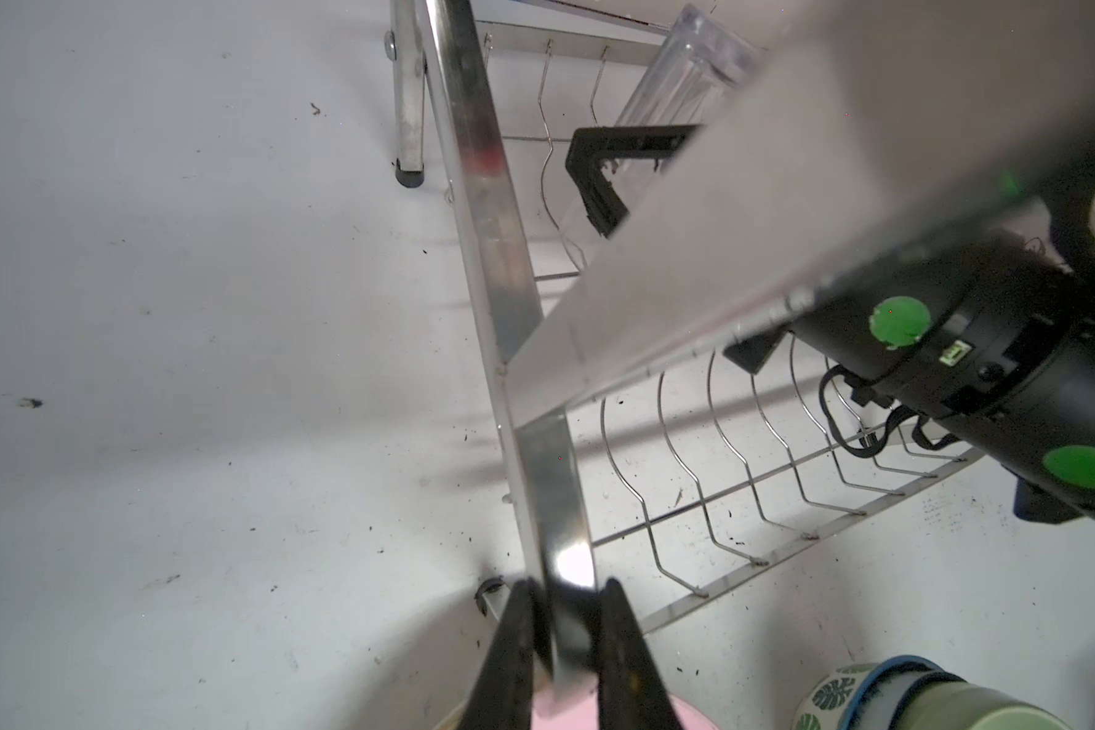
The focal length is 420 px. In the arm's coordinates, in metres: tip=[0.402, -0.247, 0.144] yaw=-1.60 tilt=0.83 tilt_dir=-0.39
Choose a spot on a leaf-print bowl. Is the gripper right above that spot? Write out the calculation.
Leaf-print bowl: pixel (823, 716)
Where the gripper would land: (561, 600)
Offset right in the picture: about 0.181 m
Offset up in the picture: about -0.084 m
Picture right, in the arm's axes = (cos(yaw), sin(yaw)) = (cos(-1.60), sin(-1.60)) = (-0.029, -1.000)
Picture up, in the arm's axes = (-sin(yaw), cos(yaw)) = (1.000, -0.029)
Move = offset right * picture right + offset up * picture up = 0.181 * (-0.029, -1.000) + (-0.084) * (1.000, -0.029) = (-0.089, -0.179) m
Target = tip + move = (0.402, -0.247) + (-0.089, -0.179) = (0.313, -0.426) m
Length of the move = sqrt((-0.089)^2 + (-0.179)^2) = 0.200 m
Lined up (within 0.02 m)? 0.200 >= 0.02, so no
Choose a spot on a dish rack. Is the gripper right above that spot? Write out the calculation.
Dish rack: pixel (679, 483)
Where the gripper would land: (561, 600)
Offset right in the picture: about 0.127 m
Offset up in the picture: about 0.028 m
Picture right, in the arm's axes = (cos(yaw), sin(yaw)) = (cos(-1.60), sin(-1.60)) = (-0.029, -1.000)
Picture up, in the arm's axes = (-sin(yaw), cos(yaw)) = (1.000, -0.029)
Move = offset right * picture right + offset up * picture up = 0.127 * (-0.029, -1.000) + 0.028 * (1.000, -0.029) = (0.024, -0.128) m
Target = tip + move = (0.402, -0.247) + (0.024, -0.128) = (0.426, -0.375) m
Length of the move = sqrt(0.024^2 + (-0.128)^2) = 0.130 m
Lined up (within 0.02 m)? 0.130 >= 0.02, so no
